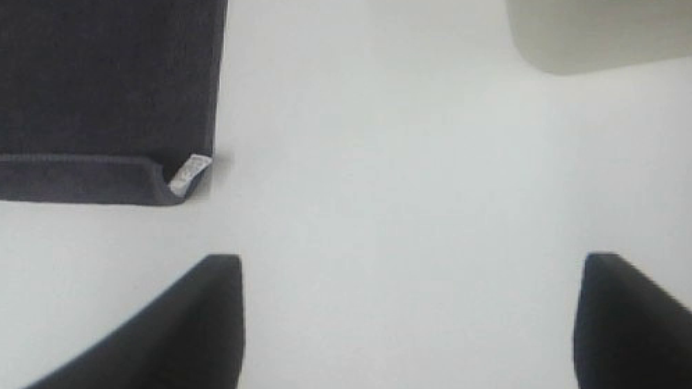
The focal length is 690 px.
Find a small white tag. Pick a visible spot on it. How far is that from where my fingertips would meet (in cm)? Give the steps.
Where the fingertips would meet: at (410, 303), depth ≈ 12.0 cm
Small white tag: at (191, 171), depth ≈ 43.7 cm
Forward = object depth - fingertip depth = 43.7 - 12.0 = 31.7 cm
Right of the fingertips ≈ -13.7 cm
Down from the fingertips ≈ -0.1 cm
Total distance = √(forward² + right² + down²) = √(31.7² + (-13.7)² + (-0.1)²) = 34.5 cm
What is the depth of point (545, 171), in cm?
42.4
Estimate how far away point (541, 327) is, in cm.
40.3
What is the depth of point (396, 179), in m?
0.433
